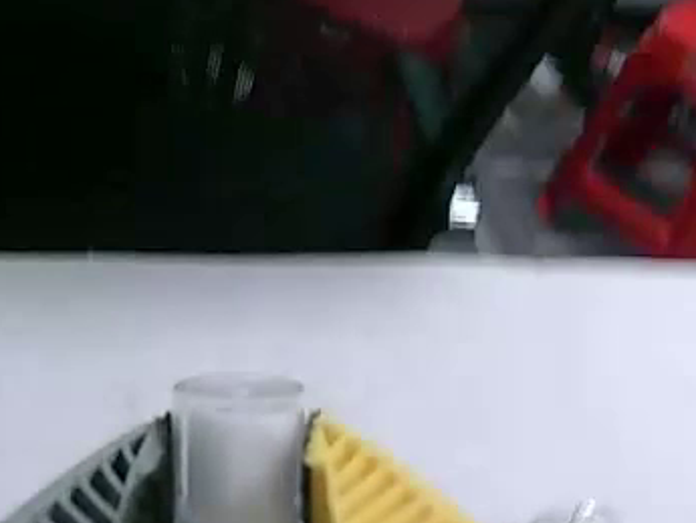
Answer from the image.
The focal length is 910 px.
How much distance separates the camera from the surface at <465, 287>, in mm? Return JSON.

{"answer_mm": 499}

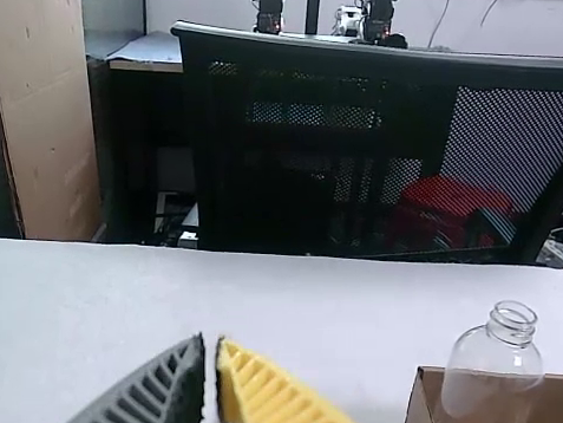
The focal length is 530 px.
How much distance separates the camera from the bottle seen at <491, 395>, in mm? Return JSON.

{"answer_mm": 294}

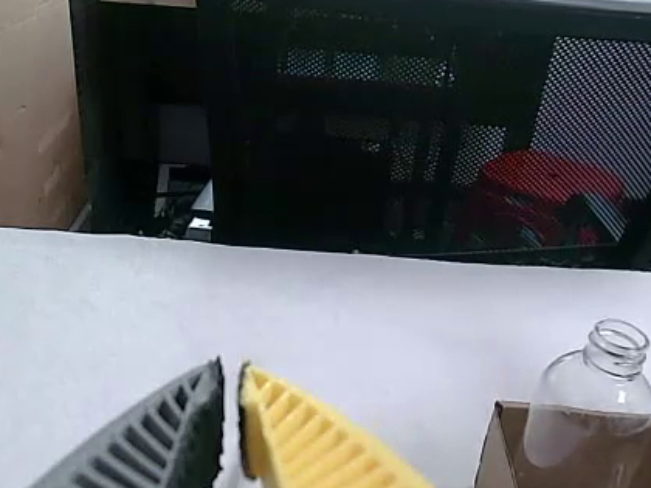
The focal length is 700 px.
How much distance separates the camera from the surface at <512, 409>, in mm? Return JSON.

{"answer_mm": 328}

